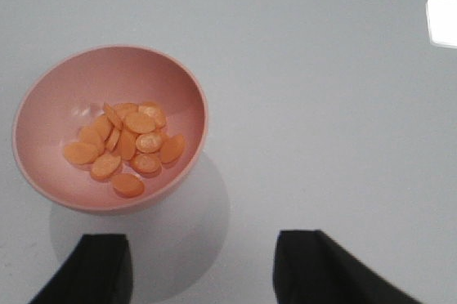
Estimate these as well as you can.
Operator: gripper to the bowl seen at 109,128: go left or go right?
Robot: Left.
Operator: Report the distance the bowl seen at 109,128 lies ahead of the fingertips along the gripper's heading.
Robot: About 21.4cm.
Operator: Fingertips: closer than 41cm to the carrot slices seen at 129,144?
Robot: Yes.
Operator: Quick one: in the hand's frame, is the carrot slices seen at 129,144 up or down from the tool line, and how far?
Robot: Down: 3.3cm.
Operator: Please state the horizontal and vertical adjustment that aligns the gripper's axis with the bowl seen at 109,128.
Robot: Left: 7.2cm, down: 2.6cm.
